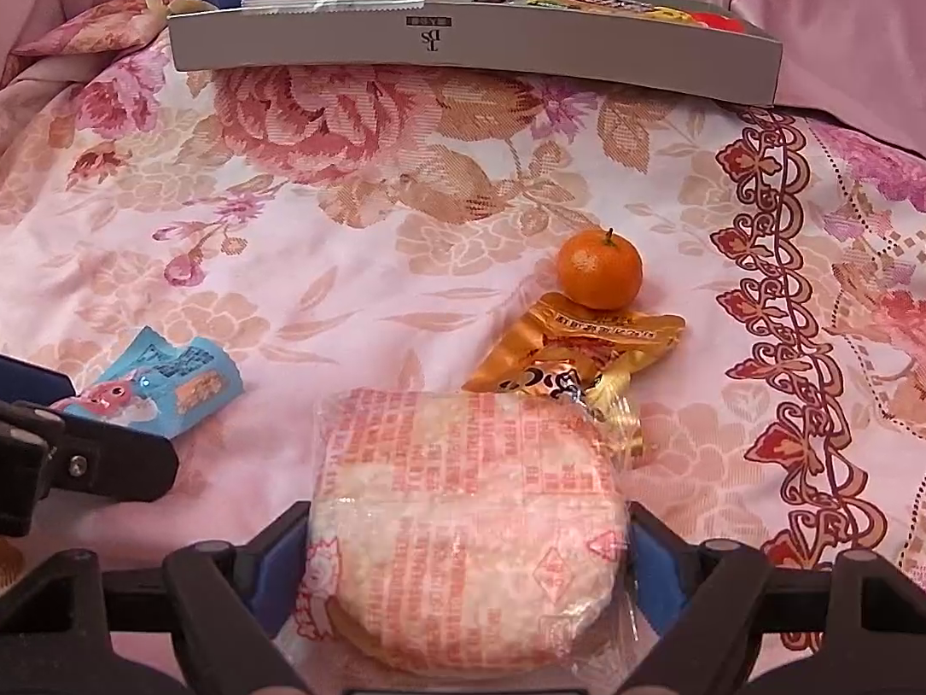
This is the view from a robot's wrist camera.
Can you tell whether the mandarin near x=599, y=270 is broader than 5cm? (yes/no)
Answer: No
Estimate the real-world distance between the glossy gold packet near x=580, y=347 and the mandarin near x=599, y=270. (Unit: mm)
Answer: 44mm
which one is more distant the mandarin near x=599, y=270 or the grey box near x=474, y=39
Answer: The grey box
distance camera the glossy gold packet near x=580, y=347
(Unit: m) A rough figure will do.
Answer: 0.21m
